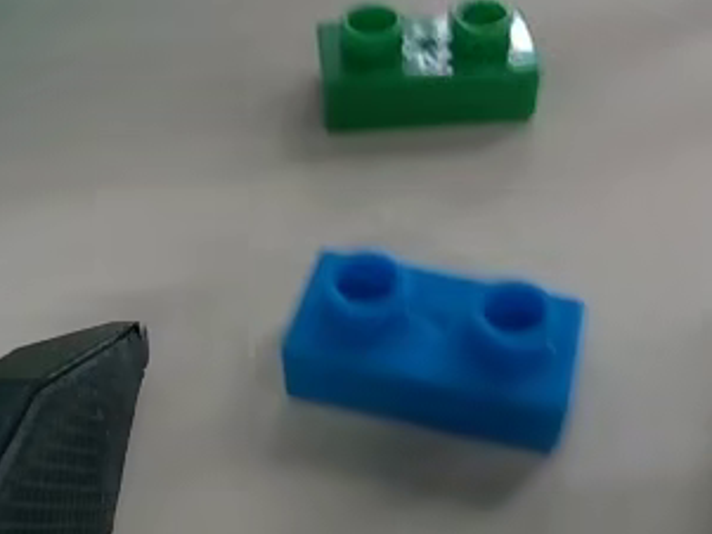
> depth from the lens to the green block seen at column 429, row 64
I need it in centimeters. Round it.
14cm.
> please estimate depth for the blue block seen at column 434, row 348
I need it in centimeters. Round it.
10cm.
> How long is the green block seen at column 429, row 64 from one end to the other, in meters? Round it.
0.03m.
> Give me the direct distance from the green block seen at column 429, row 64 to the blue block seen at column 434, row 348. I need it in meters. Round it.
0.05m.
